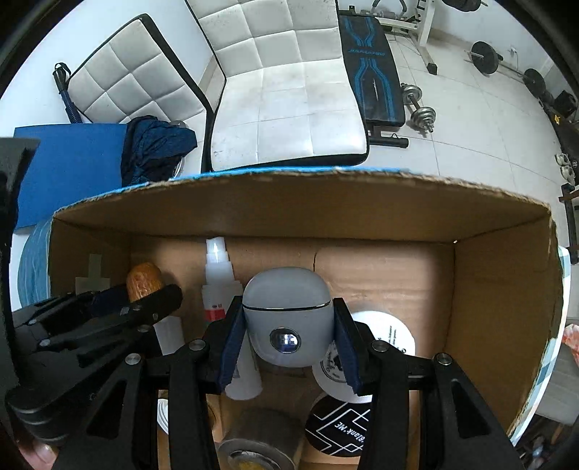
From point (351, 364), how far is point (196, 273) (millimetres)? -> 148
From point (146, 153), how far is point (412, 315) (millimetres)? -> 663
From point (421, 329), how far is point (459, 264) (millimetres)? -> 59
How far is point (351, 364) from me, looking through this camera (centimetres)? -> 7.5
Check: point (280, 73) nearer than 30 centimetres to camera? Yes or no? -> no
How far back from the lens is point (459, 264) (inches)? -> 5.3
